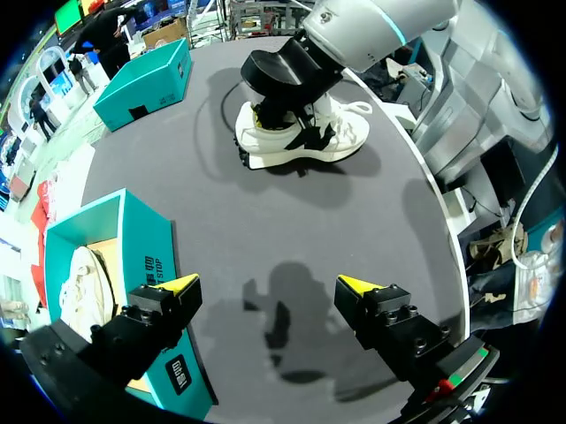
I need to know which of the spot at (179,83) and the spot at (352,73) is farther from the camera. The spot at (352,73).
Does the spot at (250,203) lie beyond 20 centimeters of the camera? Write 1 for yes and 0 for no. 1
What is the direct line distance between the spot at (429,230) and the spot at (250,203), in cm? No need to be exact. Roughly 40 centimeters.
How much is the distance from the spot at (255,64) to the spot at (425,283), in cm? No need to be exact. Roughly 47 centimeters.
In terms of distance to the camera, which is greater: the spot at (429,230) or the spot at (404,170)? The spot at (404,170).
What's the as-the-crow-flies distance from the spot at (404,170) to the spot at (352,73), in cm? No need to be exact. Roughly 50 centimeters.
